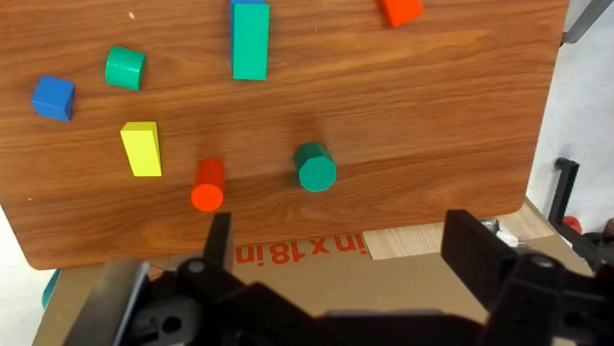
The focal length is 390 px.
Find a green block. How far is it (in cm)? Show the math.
Location: (251, 13)
Endpoints: (233, 41), (268, 42)
Apparent span = √((268 − 233)² + (42 − 41)²) = 35 px
Actual span ≈ 2.9 cm
Distance = focal length × actual span ÷ apparent span = 390 × 2.9 ÷ 35 = 32.3 cm
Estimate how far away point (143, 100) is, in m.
0.394
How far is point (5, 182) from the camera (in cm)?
42.7
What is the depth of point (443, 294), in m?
0.421
